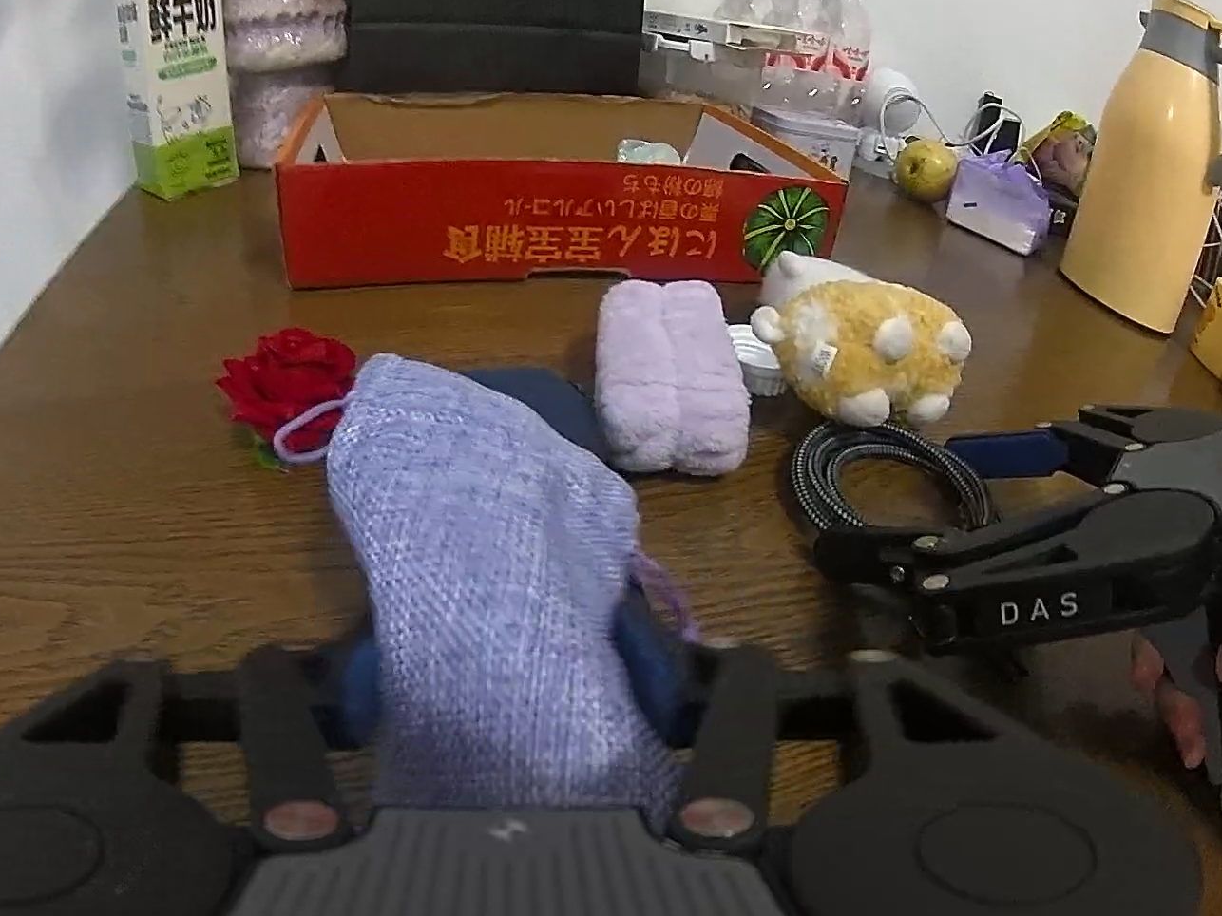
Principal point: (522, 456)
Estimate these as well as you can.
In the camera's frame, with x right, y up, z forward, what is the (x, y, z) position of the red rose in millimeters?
-79, 25, 249
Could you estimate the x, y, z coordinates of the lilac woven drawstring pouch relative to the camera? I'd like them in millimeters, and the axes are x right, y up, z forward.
-3, -20, 139
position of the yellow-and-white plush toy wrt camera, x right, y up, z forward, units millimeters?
135, 33, 243
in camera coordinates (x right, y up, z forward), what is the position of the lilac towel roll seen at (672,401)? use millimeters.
55, 13, 237
